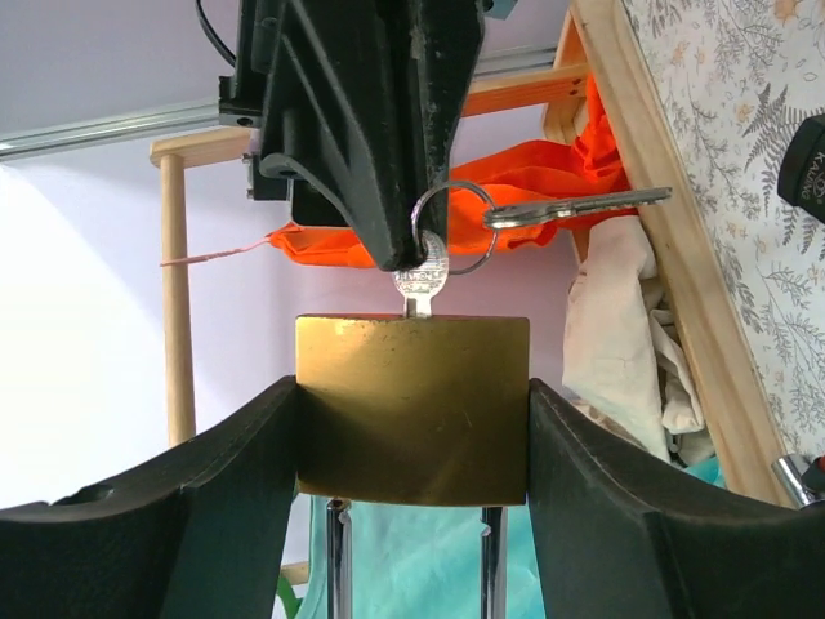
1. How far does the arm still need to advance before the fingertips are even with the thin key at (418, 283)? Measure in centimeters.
about 0.9 centimeters
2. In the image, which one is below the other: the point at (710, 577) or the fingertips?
the point at (710, 577)
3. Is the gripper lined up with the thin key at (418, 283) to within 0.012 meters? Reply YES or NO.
NO
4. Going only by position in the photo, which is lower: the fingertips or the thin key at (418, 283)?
the fingertips
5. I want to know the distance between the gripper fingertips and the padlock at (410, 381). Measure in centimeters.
about 2.0 centimeters
